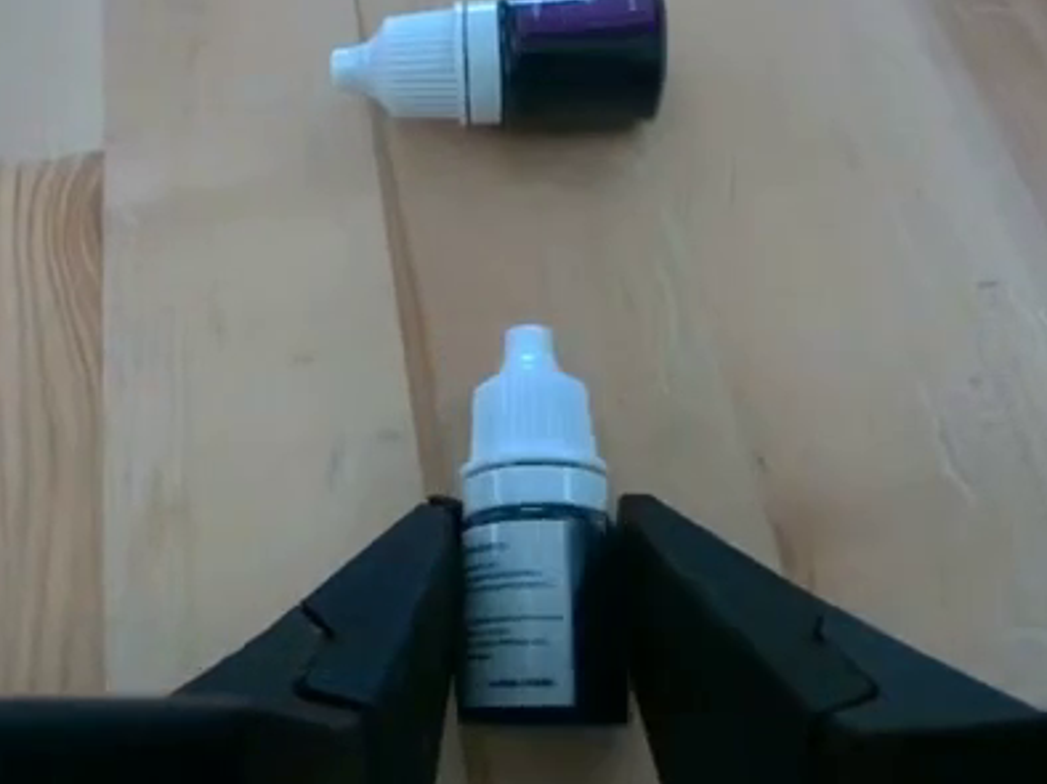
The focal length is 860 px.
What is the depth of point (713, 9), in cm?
13.8
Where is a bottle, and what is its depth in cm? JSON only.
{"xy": [543, 59], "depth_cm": 11.9}
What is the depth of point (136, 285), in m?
0.126
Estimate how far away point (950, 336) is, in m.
0.116
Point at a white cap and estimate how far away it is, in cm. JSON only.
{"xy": [423, 65], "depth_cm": 12.3}
